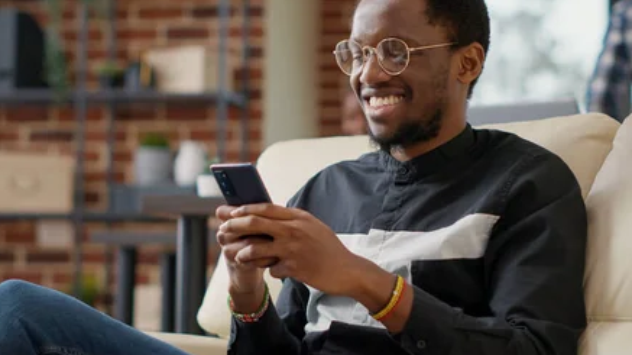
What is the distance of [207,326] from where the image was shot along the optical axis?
2.03 metres

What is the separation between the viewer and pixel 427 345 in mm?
1415

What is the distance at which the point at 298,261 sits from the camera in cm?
141

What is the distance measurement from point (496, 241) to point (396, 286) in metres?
0.20

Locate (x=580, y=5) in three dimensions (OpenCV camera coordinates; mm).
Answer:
(1327, -863, 5802)

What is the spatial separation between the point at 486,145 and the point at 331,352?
14.9 inches

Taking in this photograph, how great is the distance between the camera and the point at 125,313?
3417mm

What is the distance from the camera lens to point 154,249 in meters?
5.02

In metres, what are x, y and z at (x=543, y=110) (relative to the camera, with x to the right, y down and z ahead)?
(0.44, -0.13, 2.27)

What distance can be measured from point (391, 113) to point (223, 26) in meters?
3.24

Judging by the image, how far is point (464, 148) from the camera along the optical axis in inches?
65.9

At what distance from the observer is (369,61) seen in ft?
5.30

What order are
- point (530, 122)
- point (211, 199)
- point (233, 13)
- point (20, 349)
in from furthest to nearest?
point (233, 13) > point (211, 199) > point (530, 122) > point (20, 349)

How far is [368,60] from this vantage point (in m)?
1.62

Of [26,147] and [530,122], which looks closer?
[530,122]

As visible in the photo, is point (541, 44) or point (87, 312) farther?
point (541, 44)

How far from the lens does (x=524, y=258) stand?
1.50m

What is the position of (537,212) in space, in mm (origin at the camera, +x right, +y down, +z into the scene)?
(294, 46, 1538)

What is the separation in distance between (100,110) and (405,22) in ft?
12.1

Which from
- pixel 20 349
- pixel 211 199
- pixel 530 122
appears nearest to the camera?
pixel 20 349

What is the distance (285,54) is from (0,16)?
4.26 feet

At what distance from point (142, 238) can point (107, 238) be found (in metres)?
0.19

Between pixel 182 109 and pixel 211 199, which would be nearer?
pixel 211 199
